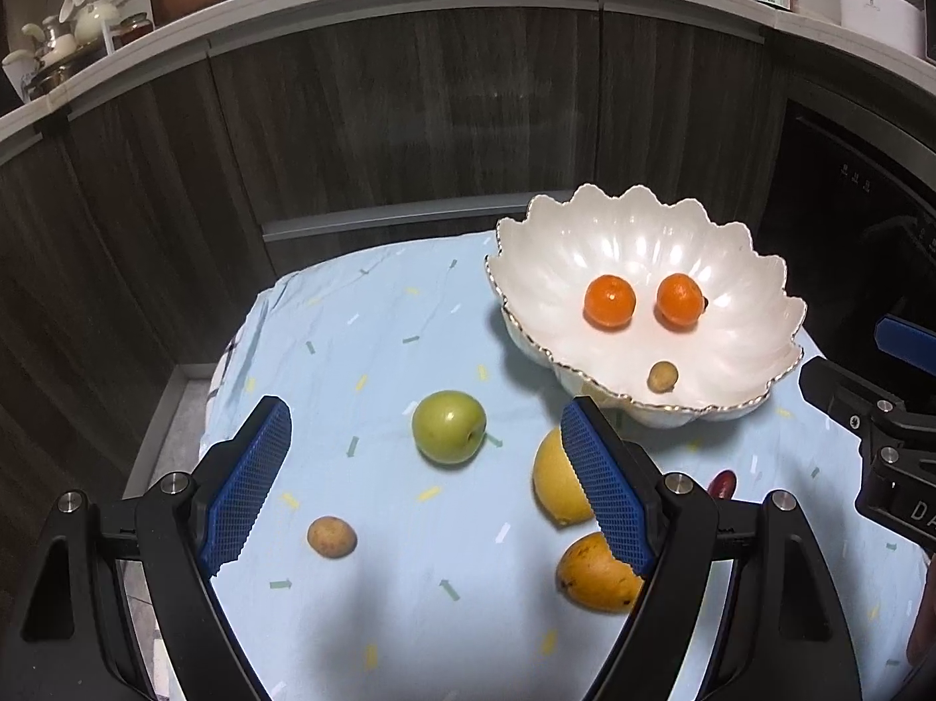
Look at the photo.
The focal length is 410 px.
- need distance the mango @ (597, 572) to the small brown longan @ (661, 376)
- 15.6 centimeters
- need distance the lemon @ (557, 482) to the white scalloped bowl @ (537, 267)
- 21.8 centimeters
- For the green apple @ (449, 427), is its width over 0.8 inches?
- Yep
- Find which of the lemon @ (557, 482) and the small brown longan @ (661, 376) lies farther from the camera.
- The small brown longan
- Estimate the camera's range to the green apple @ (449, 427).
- 23.9 centimeters
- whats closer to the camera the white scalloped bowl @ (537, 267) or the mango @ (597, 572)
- The mango
